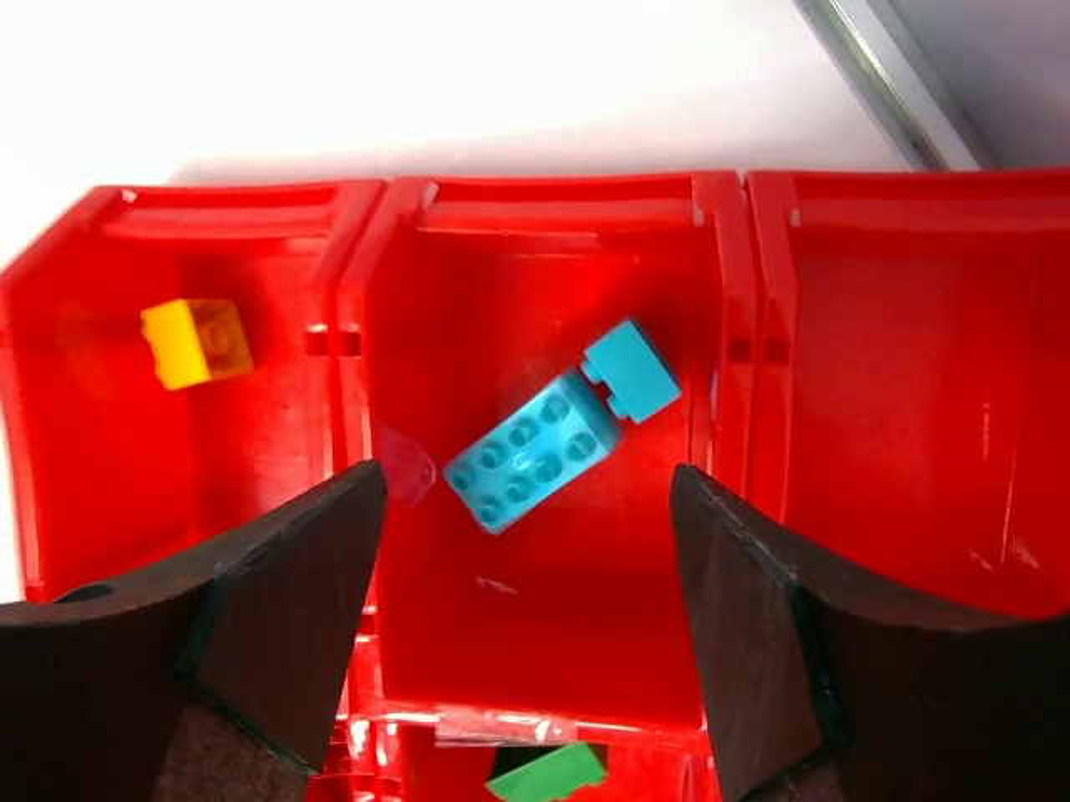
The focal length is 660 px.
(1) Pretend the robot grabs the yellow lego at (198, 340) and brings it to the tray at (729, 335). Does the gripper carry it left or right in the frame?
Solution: right
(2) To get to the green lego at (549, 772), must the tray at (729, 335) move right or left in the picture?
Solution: left
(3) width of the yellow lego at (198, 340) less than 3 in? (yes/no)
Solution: Yes
